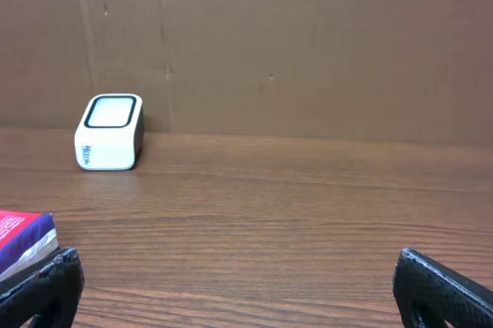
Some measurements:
(1) Tell me which way, left or right, the TCP should go for the red label at <5, 223>.
(1) right
(2) left
Solution: 2
(2) Along the viewing direction, how far away is the red label at <5, 223>?
(1) 15 cm
(2) 62 cm
(3) 30 cm
(4) 127 cm
Solution: 3
